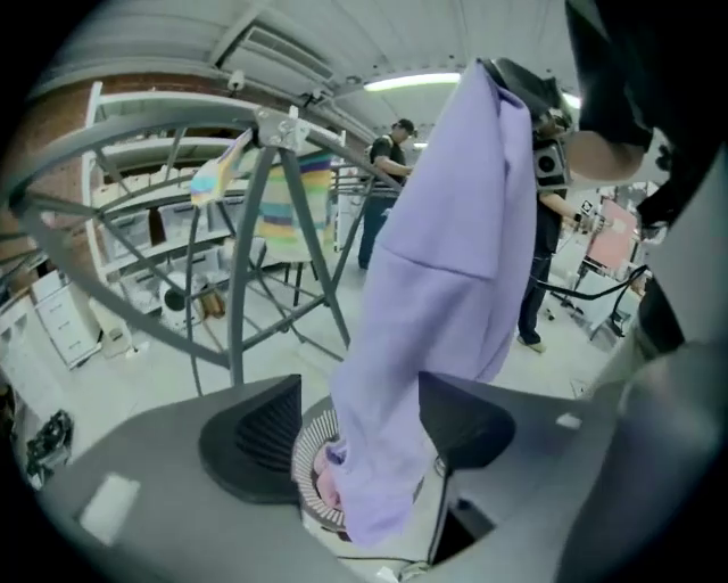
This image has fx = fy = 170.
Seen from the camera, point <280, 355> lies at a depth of 0.91 meters.
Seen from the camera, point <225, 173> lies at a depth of 0.20 meters.
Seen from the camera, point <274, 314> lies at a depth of 1.25 meters.
